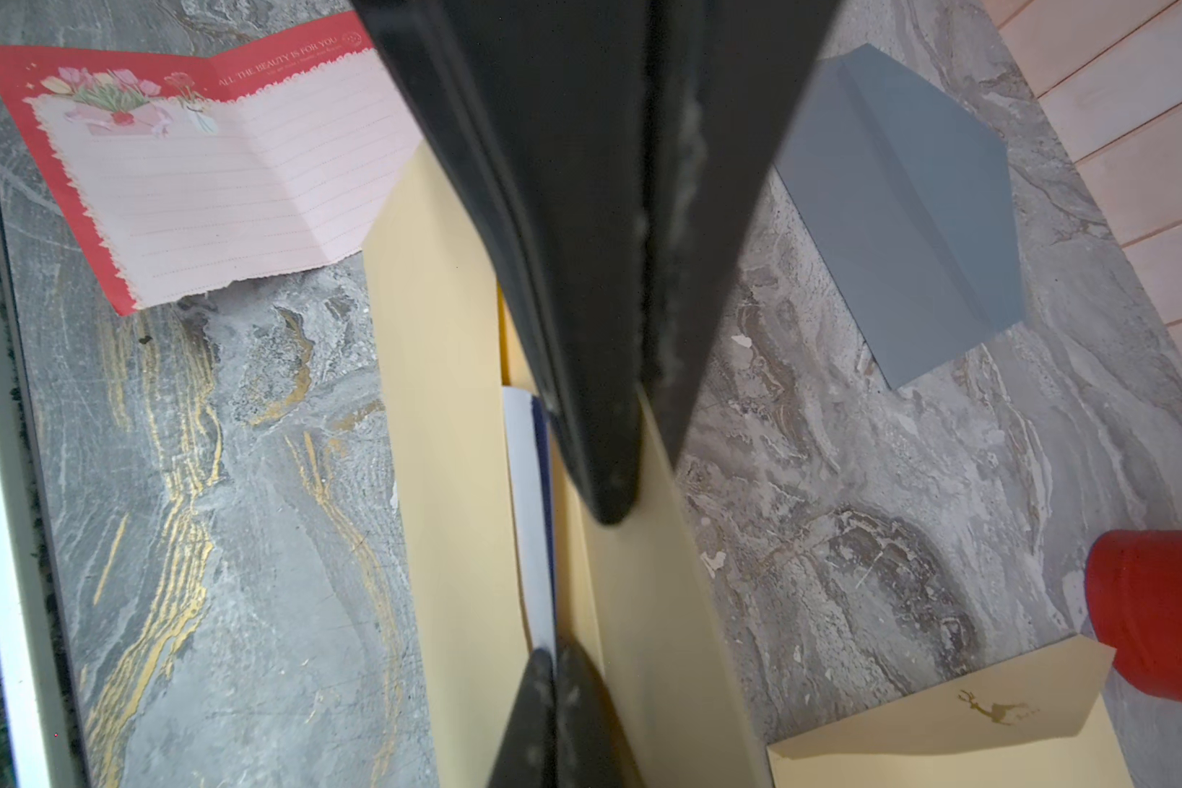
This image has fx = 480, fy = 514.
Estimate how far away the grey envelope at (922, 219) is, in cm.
34.0
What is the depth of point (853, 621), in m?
0.261
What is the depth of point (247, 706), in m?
0.191
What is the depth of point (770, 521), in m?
0.264
